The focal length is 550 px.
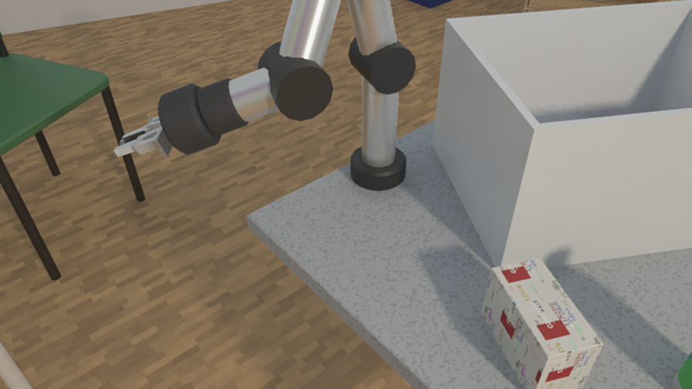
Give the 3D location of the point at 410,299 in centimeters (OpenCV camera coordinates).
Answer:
(8.0, 12.9, 67.3)

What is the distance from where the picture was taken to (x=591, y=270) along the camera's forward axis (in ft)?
2.315

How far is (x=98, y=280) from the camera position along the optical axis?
5.176ft

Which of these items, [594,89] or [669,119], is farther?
[594,89]

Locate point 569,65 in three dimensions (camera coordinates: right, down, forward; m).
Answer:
(0.354, -0.205, 0.864)

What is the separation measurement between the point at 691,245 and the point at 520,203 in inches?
11.34

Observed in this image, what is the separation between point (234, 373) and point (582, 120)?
1062 millimetres

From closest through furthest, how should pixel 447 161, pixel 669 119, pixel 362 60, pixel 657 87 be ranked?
pixel 669 119
pixel 362 60
pixel 447 161
pixel 657 87

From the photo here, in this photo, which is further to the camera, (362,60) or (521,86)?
(521,86)

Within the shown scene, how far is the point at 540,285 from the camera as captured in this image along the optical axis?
1.912 ft

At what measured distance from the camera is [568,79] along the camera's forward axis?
0.881 meters

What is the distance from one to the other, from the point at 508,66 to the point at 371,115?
24.5 cm

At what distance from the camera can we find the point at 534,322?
1.793 feet

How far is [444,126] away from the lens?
855 mm

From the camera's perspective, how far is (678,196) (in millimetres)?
665

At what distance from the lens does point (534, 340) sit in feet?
1.756

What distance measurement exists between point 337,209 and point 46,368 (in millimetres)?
1004

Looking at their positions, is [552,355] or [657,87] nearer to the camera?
[552,355]

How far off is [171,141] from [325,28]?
21.5 cm

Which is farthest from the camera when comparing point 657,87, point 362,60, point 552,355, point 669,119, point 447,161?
point 657,87

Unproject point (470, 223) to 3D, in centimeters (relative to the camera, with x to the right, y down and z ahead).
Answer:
(17.8, 4.1, 77.7)

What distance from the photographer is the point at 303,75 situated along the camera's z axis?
1.922 ft

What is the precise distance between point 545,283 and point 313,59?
0.350 meters
